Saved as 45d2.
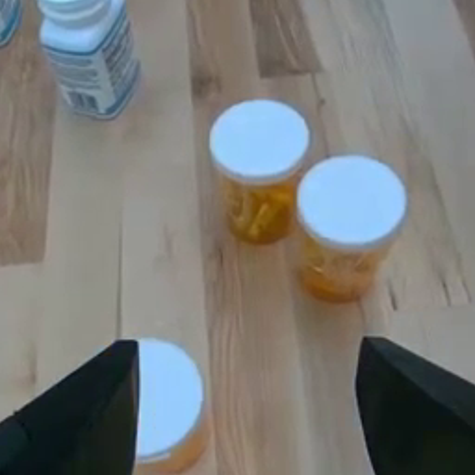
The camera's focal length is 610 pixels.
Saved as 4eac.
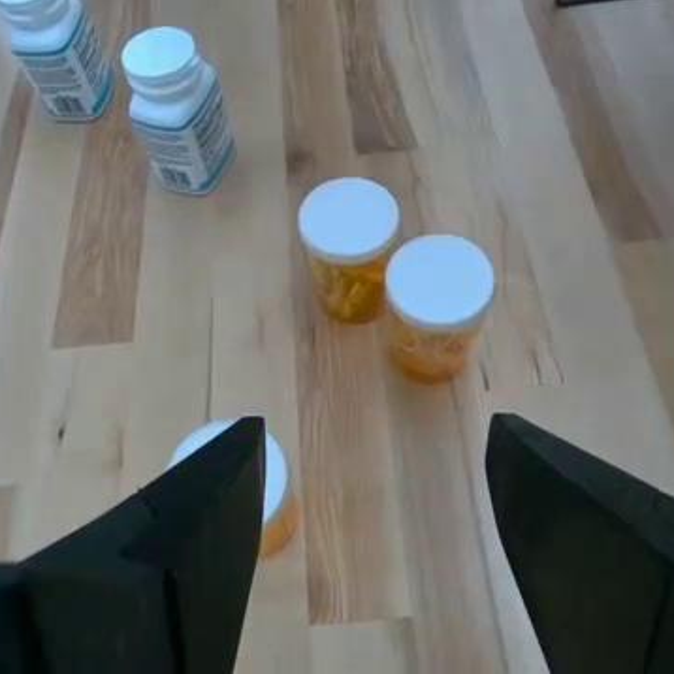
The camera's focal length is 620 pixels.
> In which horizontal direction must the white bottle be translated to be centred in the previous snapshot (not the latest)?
right
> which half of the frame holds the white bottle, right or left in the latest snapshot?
left
